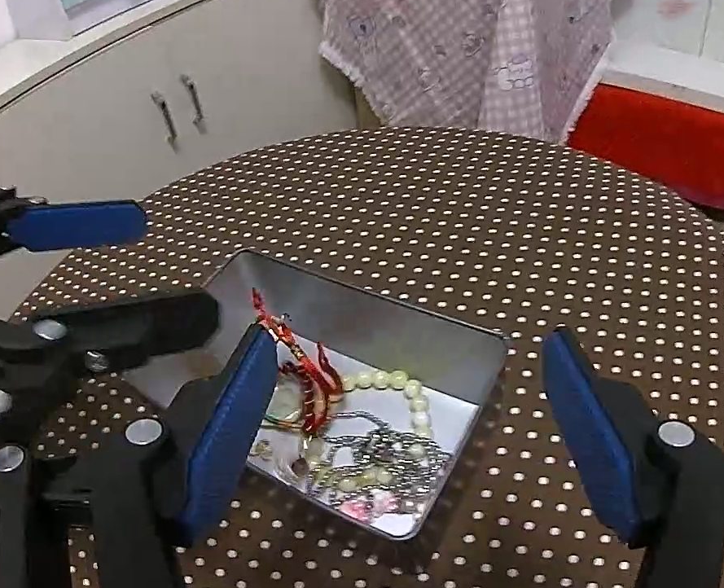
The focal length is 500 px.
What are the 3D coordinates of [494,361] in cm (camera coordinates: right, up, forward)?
(5.6, -3.0, 21.0)

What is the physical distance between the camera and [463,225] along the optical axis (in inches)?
13.43

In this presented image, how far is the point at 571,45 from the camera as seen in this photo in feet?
3.431

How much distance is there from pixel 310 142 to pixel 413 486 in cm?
32.3

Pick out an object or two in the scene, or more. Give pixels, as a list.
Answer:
- tin (482, 386)

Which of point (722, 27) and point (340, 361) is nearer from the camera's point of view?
point (340, 361)

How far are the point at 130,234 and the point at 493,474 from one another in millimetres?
194

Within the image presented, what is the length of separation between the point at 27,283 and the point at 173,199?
498 millimetres

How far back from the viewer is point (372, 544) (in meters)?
0.176

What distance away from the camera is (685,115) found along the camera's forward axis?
1046 millimetres

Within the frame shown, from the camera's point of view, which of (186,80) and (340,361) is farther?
(186,80)

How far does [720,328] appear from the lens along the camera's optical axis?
0.812 ft

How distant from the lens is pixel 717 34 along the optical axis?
3.559ft

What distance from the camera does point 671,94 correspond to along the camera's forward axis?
107.7 centimetres

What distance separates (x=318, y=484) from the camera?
228 mm

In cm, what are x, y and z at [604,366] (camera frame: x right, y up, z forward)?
(12.9, -4.4, 24.9)

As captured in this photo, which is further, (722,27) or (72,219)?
(722,27)

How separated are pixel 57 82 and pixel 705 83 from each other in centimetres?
149.4
